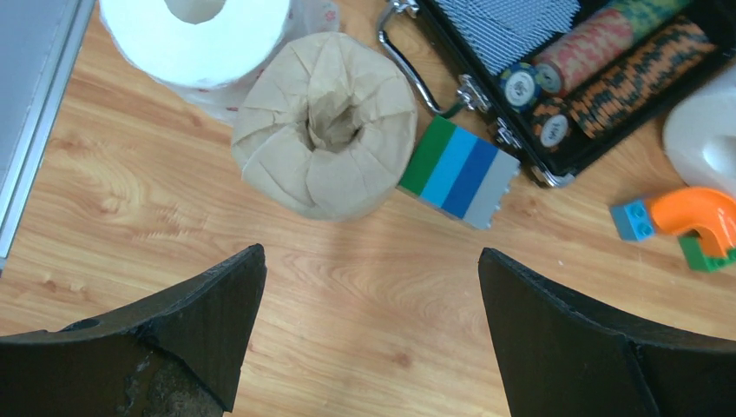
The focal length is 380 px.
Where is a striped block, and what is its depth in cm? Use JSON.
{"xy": [461, 173], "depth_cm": 29.5}
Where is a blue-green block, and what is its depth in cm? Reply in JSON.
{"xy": [632, 219], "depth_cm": 31.1}
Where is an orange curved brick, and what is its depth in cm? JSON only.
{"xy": [696, 208], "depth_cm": 29.6}
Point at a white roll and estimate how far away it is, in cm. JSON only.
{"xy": [203, 43], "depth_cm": 20.8}
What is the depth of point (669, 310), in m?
0.331
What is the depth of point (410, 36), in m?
0.327
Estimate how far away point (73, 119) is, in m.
0.317
